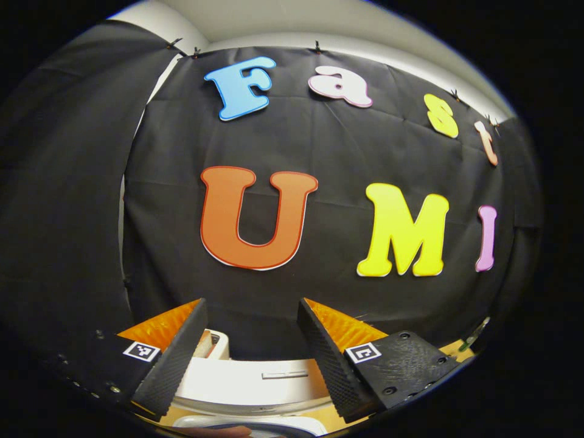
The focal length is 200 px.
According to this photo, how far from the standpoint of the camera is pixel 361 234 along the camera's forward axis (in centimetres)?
50.0

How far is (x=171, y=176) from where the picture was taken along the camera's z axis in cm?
46.5

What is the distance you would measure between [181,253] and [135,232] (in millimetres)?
180

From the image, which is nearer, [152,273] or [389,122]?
[152,273]

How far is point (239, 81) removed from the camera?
49.6 cm

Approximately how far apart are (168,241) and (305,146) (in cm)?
48.7

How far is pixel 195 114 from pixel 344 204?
55.3 centimetres

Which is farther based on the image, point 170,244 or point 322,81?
point 322,81

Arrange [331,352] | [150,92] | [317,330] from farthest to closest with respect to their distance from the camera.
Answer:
[150,92] > [317,330] > [331,352]

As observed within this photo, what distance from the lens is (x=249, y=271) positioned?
46.9 cm

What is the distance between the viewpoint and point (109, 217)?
37.5cm

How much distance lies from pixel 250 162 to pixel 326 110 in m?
0.31

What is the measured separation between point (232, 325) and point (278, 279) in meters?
0.21

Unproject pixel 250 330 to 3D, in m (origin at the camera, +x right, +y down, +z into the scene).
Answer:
(-0.102, 0.356, 0.453)

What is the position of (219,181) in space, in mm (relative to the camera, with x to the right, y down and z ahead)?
(-191, -116, 488)

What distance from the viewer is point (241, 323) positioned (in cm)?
45.2

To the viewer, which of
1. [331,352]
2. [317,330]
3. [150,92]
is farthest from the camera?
[150,92]

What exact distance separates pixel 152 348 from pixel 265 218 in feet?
1.46

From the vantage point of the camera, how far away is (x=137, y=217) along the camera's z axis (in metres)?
0.44

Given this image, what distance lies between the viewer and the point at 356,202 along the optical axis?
506 mm

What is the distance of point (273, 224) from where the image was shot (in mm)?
493

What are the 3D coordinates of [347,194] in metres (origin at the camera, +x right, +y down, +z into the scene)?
(0.150, -0.074, 0.506)
